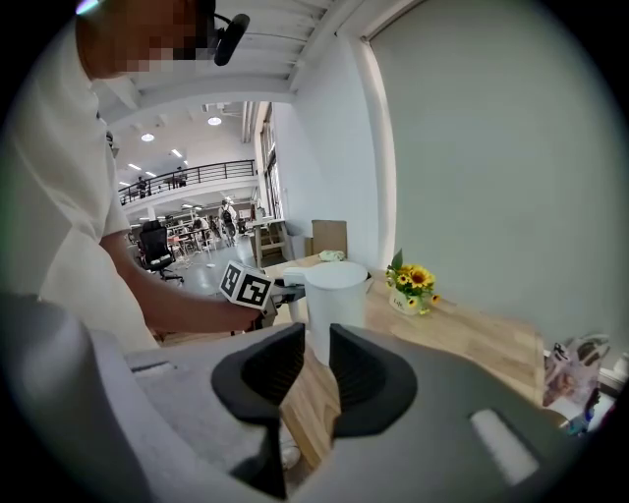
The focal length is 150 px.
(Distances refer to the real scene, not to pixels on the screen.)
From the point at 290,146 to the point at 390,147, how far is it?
66.53 inches

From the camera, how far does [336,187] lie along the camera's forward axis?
118.4 centimetres

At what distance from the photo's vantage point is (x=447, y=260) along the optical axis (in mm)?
659

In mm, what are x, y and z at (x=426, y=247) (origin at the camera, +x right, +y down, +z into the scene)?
(661, -17, 766)

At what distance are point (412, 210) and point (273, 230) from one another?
7.734 feet

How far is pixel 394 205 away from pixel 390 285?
635 mm

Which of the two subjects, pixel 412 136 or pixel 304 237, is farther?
pixel 304 237

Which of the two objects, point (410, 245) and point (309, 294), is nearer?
point (309, 294)

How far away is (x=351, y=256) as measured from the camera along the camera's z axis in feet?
3.997

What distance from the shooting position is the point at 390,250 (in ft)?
3.108

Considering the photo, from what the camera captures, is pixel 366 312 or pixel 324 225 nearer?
pixel 366 312

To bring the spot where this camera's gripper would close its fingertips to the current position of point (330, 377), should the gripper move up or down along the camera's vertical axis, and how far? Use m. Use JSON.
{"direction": "down", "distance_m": 0.259}

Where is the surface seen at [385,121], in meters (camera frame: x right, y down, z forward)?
(0.461, -0.845, 0.735)

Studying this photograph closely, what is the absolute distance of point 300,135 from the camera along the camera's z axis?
5.148 ft

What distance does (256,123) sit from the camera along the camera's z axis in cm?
438.3

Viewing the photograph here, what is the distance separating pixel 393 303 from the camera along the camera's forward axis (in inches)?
19.96

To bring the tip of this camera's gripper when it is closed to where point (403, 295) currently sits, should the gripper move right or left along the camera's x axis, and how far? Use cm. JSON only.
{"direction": "right", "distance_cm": 31.4}

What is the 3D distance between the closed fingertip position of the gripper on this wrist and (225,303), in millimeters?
223

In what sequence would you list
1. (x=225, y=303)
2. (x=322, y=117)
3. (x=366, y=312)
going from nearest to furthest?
1. (x=225, y=303)
2. (x=366, y=312)
3. (x=322, y=117)

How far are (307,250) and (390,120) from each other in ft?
5.409

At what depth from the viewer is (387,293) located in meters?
0.607

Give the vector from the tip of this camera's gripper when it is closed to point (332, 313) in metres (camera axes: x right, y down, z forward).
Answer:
(0.040, 0.071, 0.165)

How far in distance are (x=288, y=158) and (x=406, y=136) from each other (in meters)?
1.890

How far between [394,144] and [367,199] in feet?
1.373

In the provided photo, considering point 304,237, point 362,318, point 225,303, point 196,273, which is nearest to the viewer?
point 225,303

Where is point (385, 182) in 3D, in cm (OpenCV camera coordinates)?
(43.7, -42.2, 82.5)

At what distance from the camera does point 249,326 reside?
0.275 m
